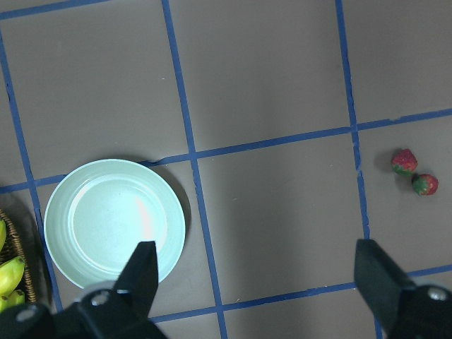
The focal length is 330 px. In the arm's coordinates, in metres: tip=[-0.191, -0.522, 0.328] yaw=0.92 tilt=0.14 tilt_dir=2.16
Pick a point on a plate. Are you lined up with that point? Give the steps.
Plate: at (114, 222)
Going straight down, the gripper lands at: (235, 179)
Error right in the image: about -0.171 m
Error up in the image: about -0.057 m
Image right, in the arm's axes = (cos(yaw), sin(yaw)) = (cos(0.92), sin(0.92)) = (0.606, 0.796)
Image up, in the arm's axes = (-sin(yaw), cos(yaw)) = (-0.796, 0.606)
Move = error right * image right + error up * image up = -0.171 * (0.606, 0.796) + (-0.057) * (-0.796, 0.606) = (-0.058, -0.171) m
New position = tip + move = (-0.191, -0.522) + (-0.058, -0.171) = (-0.249, -0.693) m
Length of the move = sqrt((-0.058)^2 + (-0.171)^2) = 0.181 m
Lined up (within 0.02 m)? 0.181 >= 0.02, so no
